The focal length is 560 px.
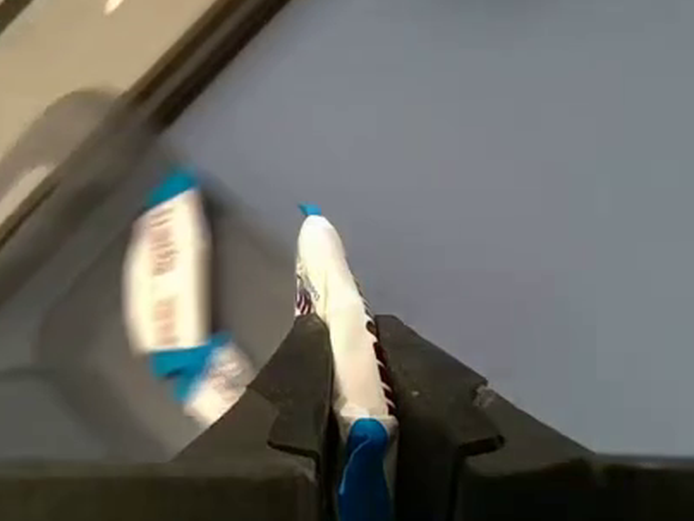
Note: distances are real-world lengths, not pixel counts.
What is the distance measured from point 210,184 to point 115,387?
105 mm

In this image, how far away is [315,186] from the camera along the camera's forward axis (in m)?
0.27

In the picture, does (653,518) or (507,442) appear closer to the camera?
(653,518)

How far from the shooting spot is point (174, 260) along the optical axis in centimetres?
24.2

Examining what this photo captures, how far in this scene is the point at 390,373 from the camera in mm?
83

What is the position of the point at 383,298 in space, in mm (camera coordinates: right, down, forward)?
(16, 17, 251)

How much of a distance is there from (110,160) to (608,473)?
0.860 ft

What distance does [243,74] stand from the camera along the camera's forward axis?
28.1 cm

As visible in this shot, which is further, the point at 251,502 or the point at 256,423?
the point at 256,423

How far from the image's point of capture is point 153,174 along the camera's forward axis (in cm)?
26.9

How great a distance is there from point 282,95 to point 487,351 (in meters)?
0.16

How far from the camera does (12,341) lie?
9.84 inches

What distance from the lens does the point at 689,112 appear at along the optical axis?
0.25m

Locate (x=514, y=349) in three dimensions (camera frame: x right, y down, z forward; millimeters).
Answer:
(70, 38, 241)

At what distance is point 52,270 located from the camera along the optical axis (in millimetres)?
256

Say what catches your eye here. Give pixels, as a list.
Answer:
- slim blue-and-white bar (325, 275)

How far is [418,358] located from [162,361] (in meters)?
0.18

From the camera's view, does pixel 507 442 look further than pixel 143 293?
No
